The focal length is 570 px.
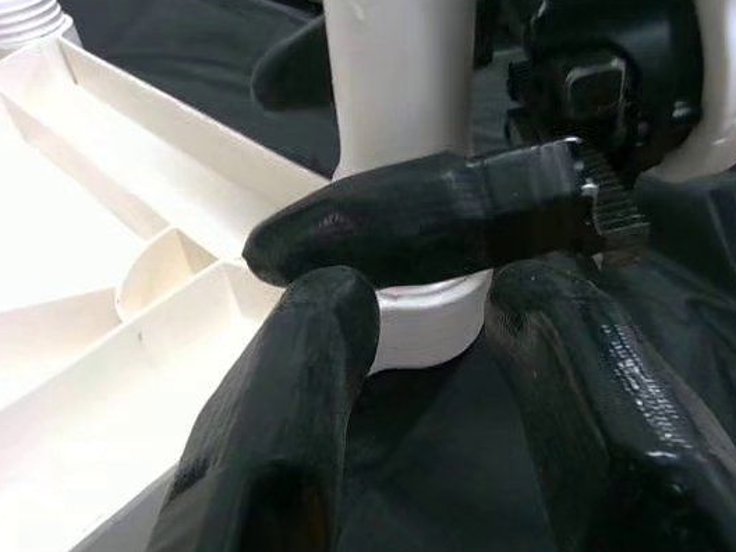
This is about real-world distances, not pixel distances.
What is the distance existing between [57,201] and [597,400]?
10.47 inches

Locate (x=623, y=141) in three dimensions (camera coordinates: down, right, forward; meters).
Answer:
(-0.029, 0.055, 0.119)

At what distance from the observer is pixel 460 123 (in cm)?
16.2

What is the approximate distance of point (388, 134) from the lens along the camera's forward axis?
0.157 metres

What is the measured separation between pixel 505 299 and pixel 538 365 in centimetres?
1.5

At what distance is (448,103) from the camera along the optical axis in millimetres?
153

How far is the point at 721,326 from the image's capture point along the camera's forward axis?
0.224 m

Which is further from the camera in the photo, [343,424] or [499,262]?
[499,262]

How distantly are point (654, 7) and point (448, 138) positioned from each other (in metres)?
0.064

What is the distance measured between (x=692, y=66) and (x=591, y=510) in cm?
9.1

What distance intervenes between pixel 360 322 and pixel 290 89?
119mm

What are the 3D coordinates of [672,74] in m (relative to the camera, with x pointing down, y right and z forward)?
(-0.040, 0.061, 0.110)

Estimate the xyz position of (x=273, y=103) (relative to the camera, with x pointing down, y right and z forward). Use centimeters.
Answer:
(-5.8, -3.1, 19.0)

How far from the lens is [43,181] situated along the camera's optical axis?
0.274 metres

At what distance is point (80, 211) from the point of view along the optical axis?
256 millimetres

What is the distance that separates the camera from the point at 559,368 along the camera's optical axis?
69 mm

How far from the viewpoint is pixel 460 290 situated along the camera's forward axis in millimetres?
179

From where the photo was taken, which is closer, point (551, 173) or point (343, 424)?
point (343, 424)

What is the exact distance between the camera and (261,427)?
0.061m

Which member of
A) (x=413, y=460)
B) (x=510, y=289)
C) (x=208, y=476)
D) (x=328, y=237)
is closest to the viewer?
(x=208, y=476)

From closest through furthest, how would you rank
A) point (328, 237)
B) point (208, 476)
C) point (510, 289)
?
1. point (208, 476)
2. point (510, 289)
3. point (328, 237)

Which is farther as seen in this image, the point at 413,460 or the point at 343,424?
the point at 413,460
